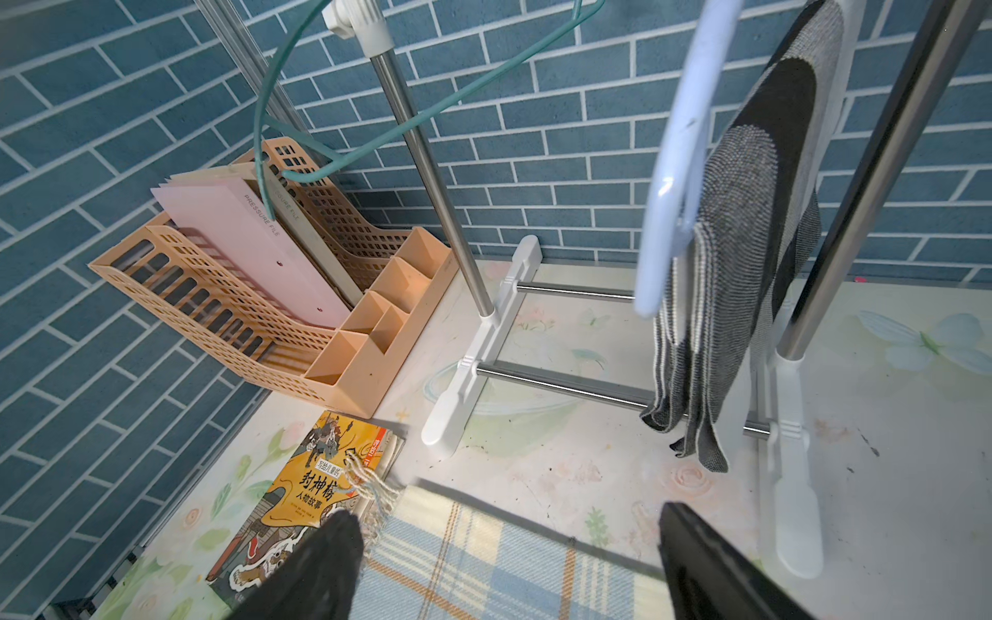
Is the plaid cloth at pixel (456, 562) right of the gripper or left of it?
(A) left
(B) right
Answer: A
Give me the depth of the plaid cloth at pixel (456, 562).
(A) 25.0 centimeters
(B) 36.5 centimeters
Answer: B
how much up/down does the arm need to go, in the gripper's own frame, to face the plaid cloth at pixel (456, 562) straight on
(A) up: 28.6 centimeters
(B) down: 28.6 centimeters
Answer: B
